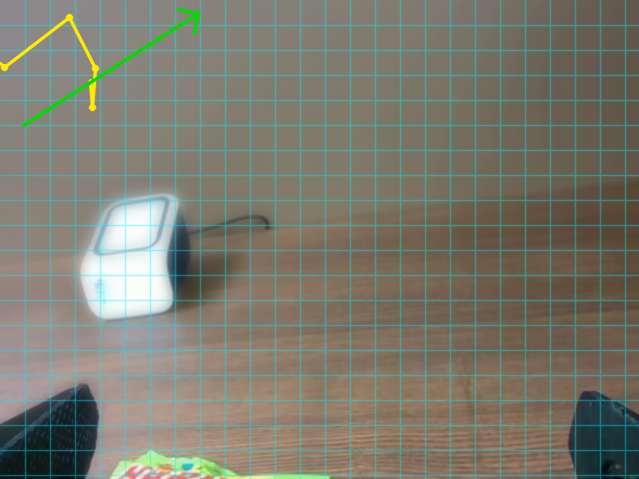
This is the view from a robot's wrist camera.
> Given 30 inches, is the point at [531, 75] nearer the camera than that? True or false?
True
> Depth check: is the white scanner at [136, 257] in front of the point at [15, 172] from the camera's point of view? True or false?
True
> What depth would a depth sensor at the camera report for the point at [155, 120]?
Around 23.4 inches
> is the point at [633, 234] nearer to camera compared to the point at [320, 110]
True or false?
True
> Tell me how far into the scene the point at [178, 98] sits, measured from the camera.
Around 22.8 inches
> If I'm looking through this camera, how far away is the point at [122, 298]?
Around 19.6 inches
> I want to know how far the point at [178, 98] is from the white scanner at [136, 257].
Around 8.1 inches
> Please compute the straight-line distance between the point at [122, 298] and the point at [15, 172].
Around 10.8 inches
